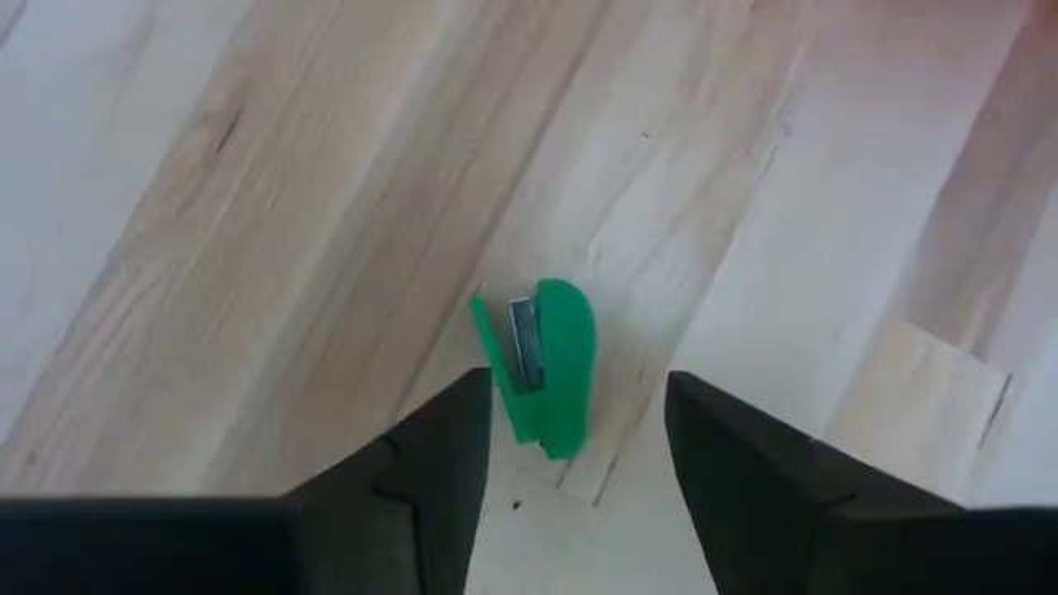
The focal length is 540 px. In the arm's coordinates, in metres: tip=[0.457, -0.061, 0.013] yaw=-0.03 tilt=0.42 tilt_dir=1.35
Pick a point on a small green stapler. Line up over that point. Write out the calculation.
Small green stapler: pixel (541, 364)
Going straight down, the gripper lands at: (574, 386)
Offset right in the picture ≈ -0.007 m
Offset up in the picture ≈ 0.005 m
Picture right, in the arm's axes = (cos(yaw), sin(yaw)) = (cos(-0.03), sin(-0.03)) = (1.000, -0.030)
Picture up, in the arm's axes = (-sin(yaw), cos(yaw)) = (0.030, 1.000)
Move = offset right × picture right + offset up × picture up = -0.007 × (1.000, -0.030) + 0.005 × (0.030, 1.000) = (-0.007, 0.005) m
Target = tip + move = (0.457, -0.061) + (-0.007, 0.005) = (0.450, -0.056) m
Distance to move = √((-0.007)² + 0.005²) = 0.009 m
Lined up already (within 0.02 m)? 0.009 < 0.02, so yes
